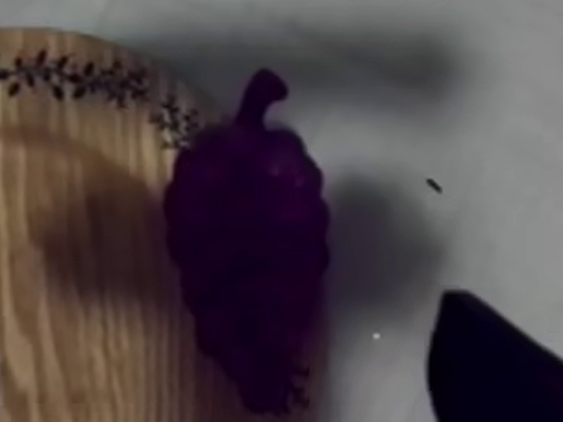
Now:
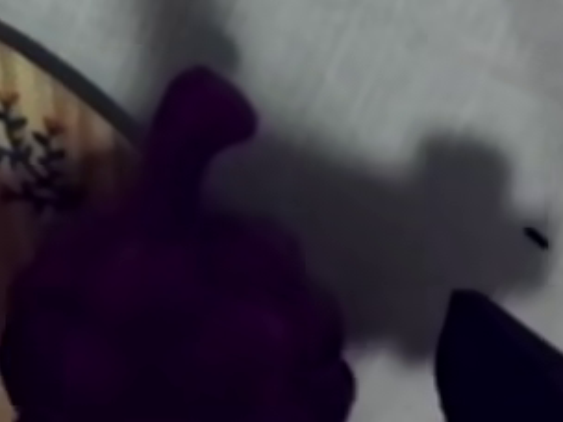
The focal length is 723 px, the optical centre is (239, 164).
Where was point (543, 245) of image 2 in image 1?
[439, 191]
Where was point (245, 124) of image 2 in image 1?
[283, 91]
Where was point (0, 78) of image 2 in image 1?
[169, 89]
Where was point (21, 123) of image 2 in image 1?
[176, 110]
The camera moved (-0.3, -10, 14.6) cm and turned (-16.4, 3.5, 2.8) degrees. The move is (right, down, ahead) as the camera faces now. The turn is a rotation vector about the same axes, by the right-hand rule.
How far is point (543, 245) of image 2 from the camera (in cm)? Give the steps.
Same point in image 1: (439, 191)
Lens distortion: too large to triangulate
Depth by eye ≈ 15.9 cm
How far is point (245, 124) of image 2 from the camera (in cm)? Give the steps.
Same point in image 1: (283, 91)
Lens distortion: small
Corrected for the turn = (283, 91) rotated by (16.4, -3.5, -2.8) degrees = (231, -131)
Shift in y = -131 − 124 = -255 px
Pixels from centre = -131 − 164 = -295 px
Depth = (focal length × move down − pixels from centre × move ahead) / shift = (723 × (-10) − (-295) × 14.6) / (-255) = (-7230 − (-4307)) / (-255) = -2923 / (-255) = 11.5 cm
